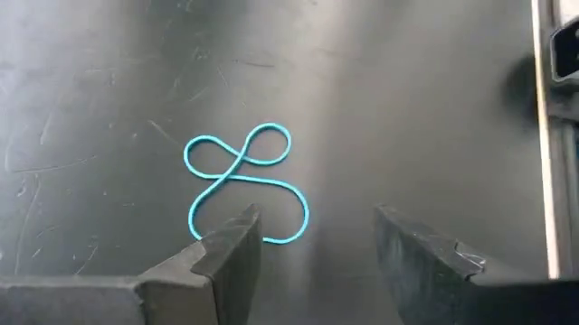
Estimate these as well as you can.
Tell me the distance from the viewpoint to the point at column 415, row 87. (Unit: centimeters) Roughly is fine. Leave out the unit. 21
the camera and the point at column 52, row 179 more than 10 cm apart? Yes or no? yes
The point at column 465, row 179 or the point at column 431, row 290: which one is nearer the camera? point at column 431, row 290
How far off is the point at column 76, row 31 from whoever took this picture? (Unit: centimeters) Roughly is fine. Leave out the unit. 19
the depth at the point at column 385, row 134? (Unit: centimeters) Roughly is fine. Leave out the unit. 20
